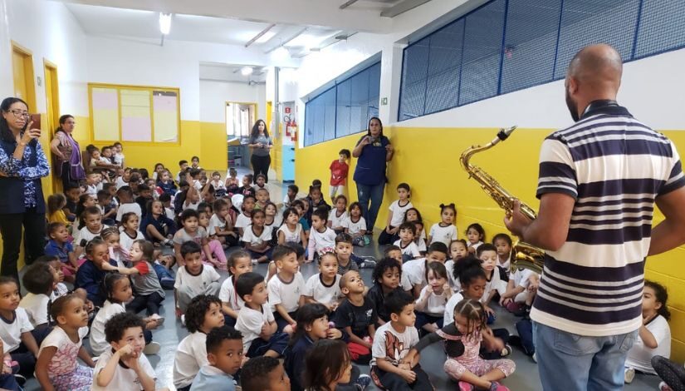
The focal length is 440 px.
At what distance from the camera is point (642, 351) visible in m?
2.74

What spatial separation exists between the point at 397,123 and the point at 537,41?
256cm

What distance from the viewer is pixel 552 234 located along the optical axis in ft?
3.81

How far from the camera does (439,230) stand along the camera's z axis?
491 centimetres

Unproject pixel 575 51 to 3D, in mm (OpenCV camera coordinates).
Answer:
(1895, -1170, 3598)

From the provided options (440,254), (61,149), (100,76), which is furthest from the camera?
(100,76)

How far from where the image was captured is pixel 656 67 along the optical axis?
2.85 meters

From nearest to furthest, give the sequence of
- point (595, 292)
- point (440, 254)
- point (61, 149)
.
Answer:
point (595, 292), point (440, 254), point (61, 149)

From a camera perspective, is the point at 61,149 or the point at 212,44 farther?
the point at 212,44

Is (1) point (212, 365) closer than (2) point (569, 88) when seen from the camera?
No

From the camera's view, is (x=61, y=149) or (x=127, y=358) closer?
(x=127, y=358)

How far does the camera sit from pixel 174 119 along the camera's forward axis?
11711 millimetres

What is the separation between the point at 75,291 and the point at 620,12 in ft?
14.1

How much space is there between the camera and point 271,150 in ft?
44.1

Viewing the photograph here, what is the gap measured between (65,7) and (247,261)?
7466mm

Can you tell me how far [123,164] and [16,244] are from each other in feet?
22.4

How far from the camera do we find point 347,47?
8.24 meters

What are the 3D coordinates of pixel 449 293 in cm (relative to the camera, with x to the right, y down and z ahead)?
(81, 74, 336)

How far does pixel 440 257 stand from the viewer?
3.74m

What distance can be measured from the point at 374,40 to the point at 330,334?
5.34 metres

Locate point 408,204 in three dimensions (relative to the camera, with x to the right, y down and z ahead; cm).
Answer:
(87, 11, 582)

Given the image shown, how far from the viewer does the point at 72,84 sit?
28.0 feet

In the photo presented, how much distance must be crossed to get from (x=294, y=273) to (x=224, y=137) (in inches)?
491
